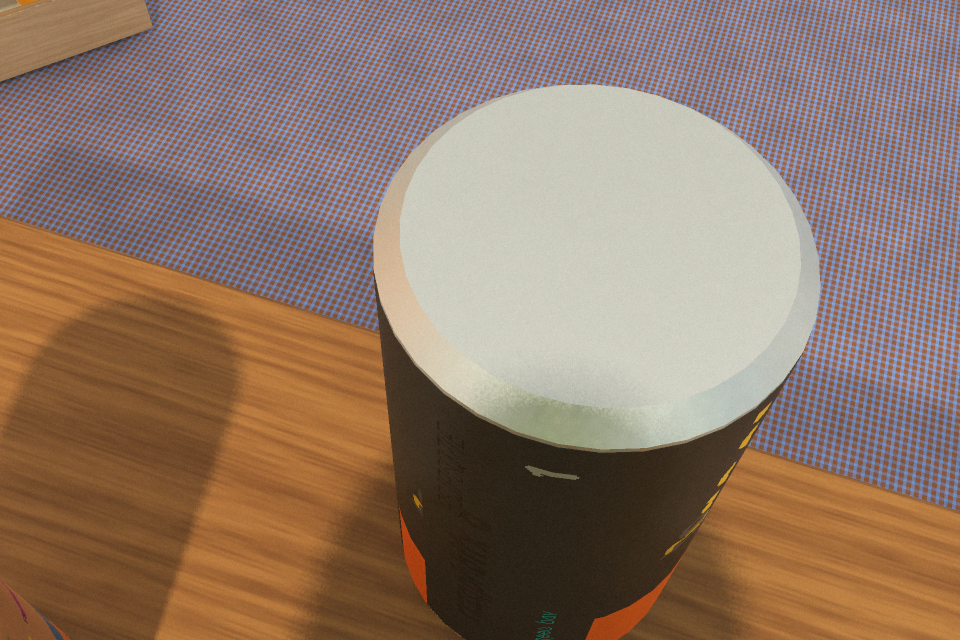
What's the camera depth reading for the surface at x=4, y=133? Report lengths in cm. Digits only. 143.9
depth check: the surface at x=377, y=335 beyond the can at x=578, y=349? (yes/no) Yes
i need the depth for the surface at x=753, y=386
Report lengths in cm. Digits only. 13.6
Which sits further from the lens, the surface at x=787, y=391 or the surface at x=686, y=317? surface at x=787, y=391
